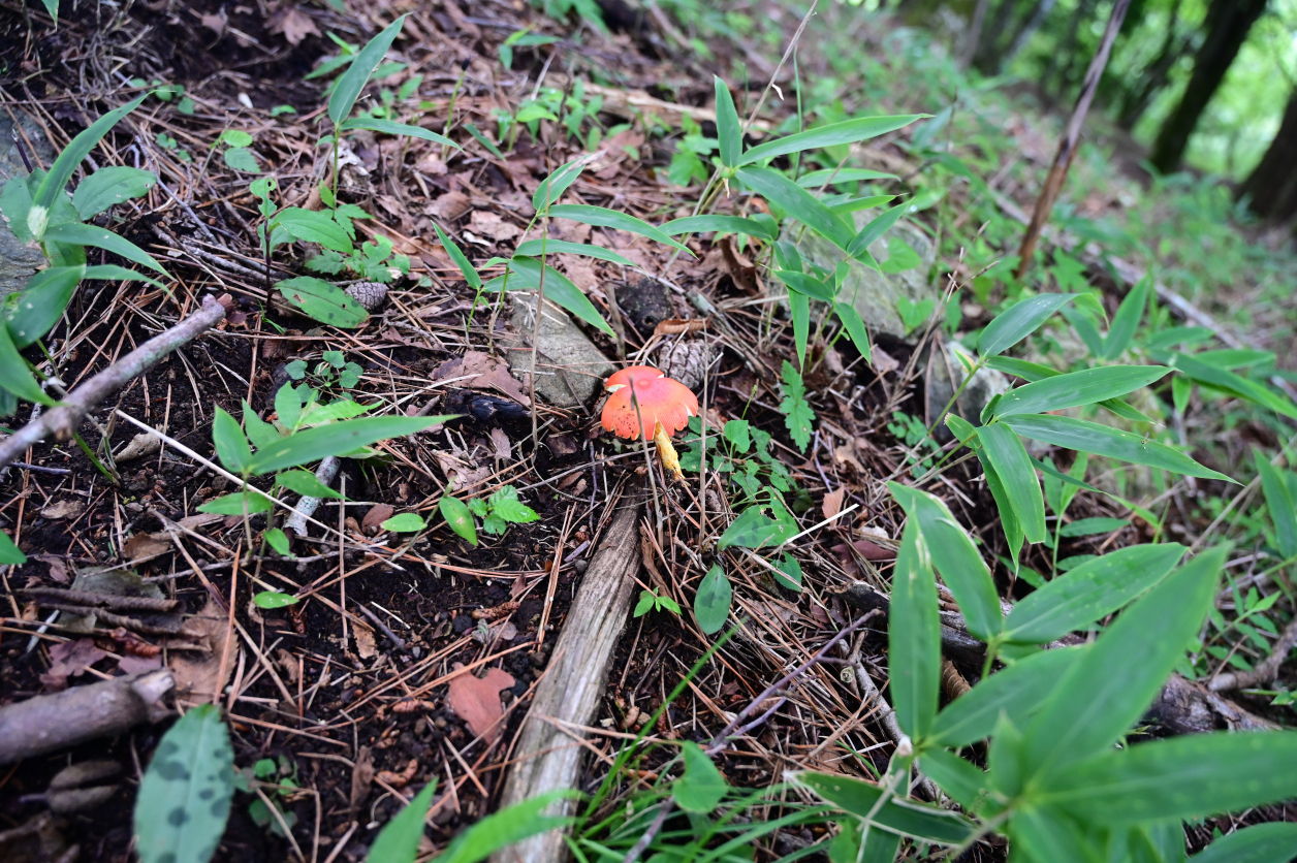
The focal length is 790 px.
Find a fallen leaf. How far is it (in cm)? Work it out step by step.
Pixel: (480, 701)
Endpoints: (461, 664), (487, 745)
Size in pixels = √((487 - 461)² + (745 - 664)²) = 85 px
True size ≈ 5.0 cm
Distance = focal length × true size / size in pixels = 790 × 5.0 / 85 = 46.5 cm
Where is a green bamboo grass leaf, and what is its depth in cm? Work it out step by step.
Pixel: (1108, 443)
Endpoints: (1007, 417), (1232, 480)
Size in pixels = √((1232 - 1007)² + (480 - 417)²) = 234 px
True size ≈ 16.0 cm
Distance = focal length × true size / size in pixels = 790 × 16.0 / 234 = 54.0 cm
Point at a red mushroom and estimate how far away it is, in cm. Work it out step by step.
Pixel: (649, 409)
Endpoints: (613, 374), (683, 477)
Size in pixels = √((683 - 613)² + (477 - 374)²) = 125 px
True size ≈ 8.4 cm
Distance = focal length × true size / size in pixels = 790 × 8.4 / 125 = 53.1 cm
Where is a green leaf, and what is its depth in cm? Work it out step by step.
Pixel: (1122, 670)
Endpoints: (1029, 774), (1226, 548)
Size in pixels = √((1226 - 1029)² + (774 - 548)²) = 300 px
True size ≈ 13.0 cm
Distance = focal length × true size / size in pixels = 790 × 13.0 / 300 = 34.2 cm
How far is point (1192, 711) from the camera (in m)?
0.563
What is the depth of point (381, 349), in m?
0.581
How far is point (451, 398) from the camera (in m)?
0.564
